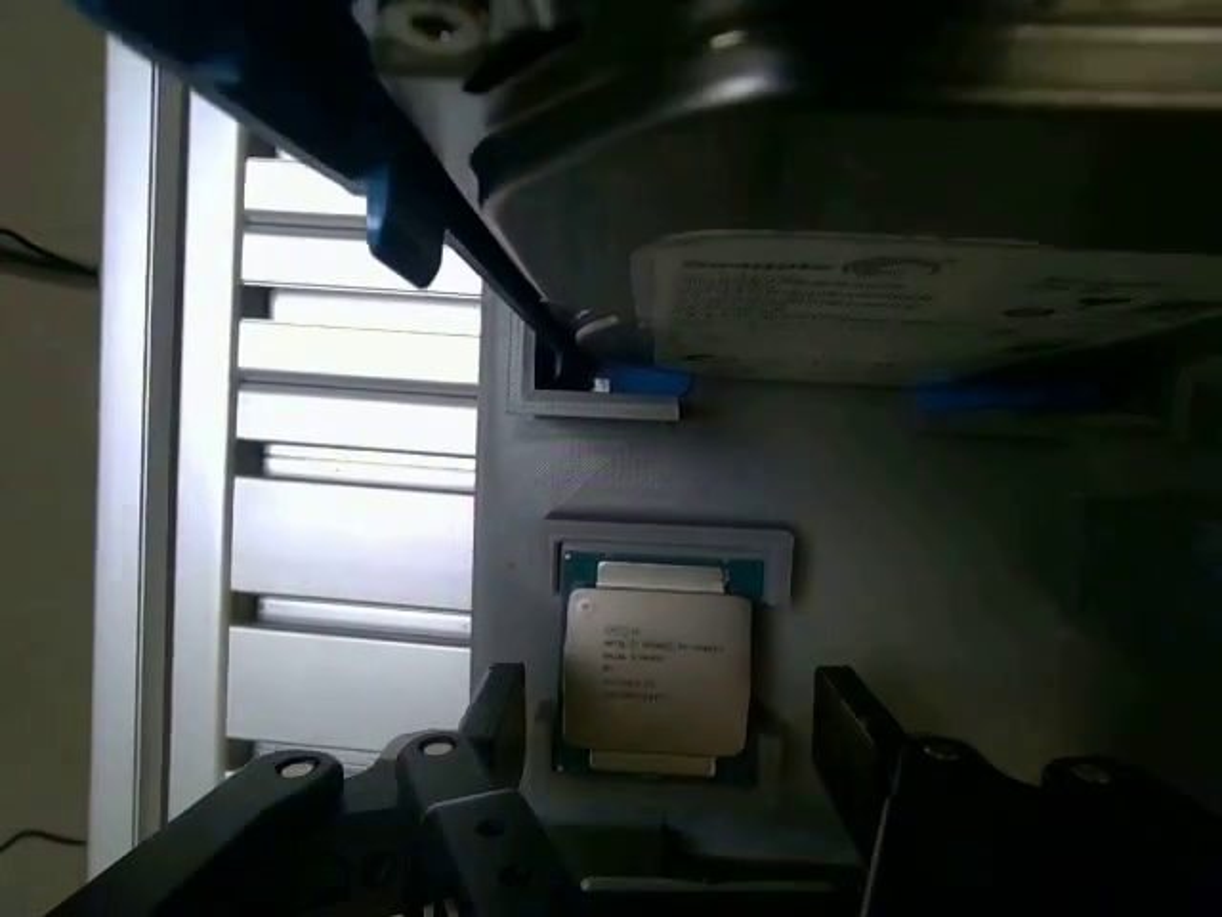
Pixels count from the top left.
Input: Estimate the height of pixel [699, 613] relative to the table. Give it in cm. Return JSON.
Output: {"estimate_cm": 1.6}
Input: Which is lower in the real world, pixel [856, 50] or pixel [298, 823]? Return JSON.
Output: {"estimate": "pixel [298, 823]"}
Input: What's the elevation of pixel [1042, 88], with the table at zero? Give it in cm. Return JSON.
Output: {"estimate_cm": 14.4}
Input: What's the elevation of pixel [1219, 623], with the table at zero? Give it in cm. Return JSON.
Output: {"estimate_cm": 0.0}
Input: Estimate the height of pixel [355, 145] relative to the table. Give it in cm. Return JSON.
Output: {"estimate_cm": 13.5}
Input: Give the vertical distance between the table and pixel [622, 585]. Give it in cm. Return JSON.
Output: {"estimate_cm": 1.6}
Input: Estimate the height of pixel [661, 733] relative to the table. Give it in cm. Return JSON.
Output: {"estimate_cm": 1.7}
